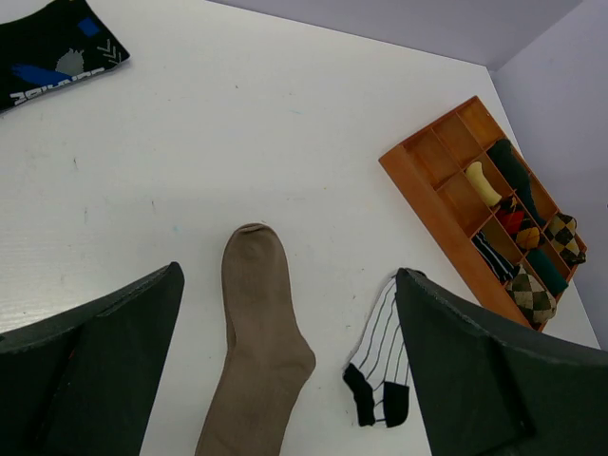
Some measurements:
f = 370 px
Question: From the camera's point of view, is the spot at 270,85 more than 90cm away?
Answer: no

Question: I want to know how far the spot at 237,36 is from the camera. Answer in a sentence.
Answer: In camera coordinates, the spot at 237,36 has a depth of 53.3cm.

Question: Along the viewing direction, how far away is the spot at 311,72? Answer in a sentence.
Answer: Relative to the camera, the spot at 311,72 sits at a depth of 57.4cm.

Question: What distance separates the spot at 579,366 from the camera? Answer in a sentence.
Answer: Seen from the camera, the spot at 579,366 lies at a depth of 5.3cm.

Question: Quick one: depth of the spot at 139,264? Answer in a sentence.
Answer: Along the camera's viewing axis, the spot at 139,264 is 37.4cm out.

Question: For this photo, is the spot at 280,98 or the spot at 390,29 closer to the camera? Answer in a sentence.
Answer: Of the spot at 280,98 and the spot at 390,29, the one in front from the camera's view is the spot at 280,98.

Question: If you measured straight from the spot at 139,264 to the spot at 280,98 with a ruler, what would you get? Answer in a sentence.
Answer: The spot at 139,264 and the spot at 280,98 sit about 30.3cm from each other.

